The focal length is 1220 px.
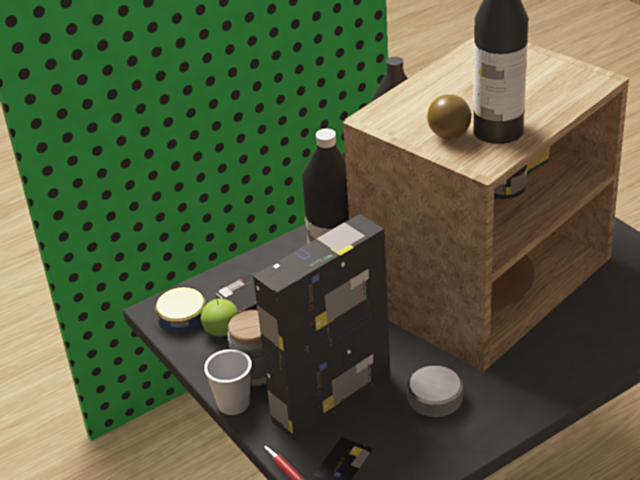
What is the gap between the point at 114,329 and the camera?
2.610m

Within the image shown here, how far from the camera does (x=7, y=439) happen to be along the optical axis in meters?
2.751

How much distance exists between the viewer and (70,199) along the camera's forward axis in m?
2.381

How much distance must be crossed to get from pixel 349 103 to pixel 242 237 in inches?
14.86

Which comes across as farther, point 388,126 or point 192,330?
point 192,330

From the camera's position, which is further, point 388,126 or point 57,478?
point 57,478

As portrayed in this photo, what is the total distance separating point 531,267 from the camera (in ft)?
6.871

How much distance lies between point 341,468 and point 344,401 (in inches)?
5.05

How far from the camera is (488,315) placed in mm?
1881

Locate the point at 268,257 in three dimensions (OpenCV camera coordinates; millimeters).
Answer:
(-93, 32, 2213)

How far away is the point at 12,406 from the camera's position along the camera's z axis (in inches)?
111.58

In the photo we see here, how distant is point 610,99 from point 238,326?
680mm

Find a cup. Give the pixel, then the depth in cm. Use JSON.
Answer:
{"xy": [230, 380], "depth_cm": 184.9}

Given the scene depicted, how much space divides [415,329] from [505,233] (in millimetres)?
229

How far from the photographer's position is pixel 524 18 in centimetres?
170.1

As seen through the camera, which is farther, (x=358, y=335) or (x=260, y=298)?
(x=358, y=335)

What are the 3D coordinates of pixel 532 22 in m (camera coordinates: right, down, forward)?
(0.718, -0.735, 4.136)

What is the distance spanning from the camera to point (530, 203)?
6.478 feet

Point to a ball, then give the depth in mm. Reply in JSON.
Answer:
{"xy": [449, 116], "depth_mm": 1778}
